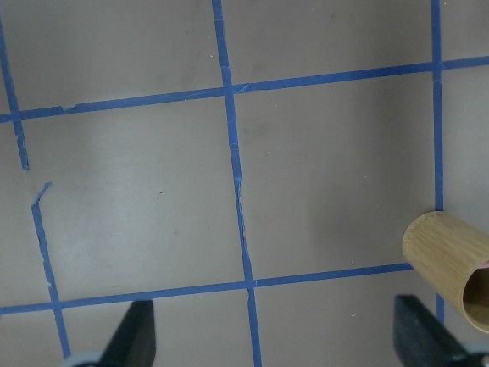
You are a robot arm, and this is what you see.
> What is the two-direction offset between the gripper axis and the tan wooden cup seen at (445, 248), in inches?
right by 7.6 in; down by 2.2 in
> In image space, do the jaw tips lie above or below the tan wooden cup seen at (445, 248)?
below
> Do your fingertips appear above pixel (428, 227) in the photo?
no
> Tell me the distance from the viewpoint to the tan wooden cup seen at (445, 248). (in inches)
15.8 in
